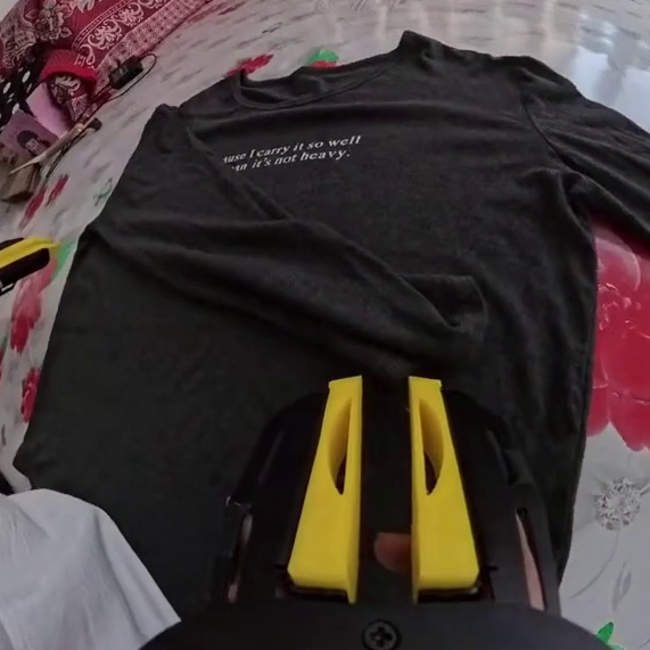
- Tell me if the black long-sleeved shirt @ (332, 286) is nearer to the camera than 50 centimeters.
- Yes
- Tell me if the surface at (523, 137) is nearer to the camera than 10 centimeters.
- No
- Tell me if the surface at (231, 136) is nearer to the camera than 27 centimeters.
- No
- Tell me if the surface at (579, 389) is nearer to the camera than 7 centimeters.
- No
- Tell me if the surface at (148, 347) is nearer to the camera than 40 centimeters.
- Yes
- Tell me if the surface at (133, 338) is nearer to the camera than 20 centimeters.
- No
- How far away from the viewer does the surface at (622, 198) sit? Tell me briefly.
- The range from the camera to the surface at (622, 198) is 18.5 centimeters.
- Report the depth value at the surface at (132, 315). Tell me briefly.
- From where the picture was taken, the surface at (132, 315) is about 31.2 centimeters away.
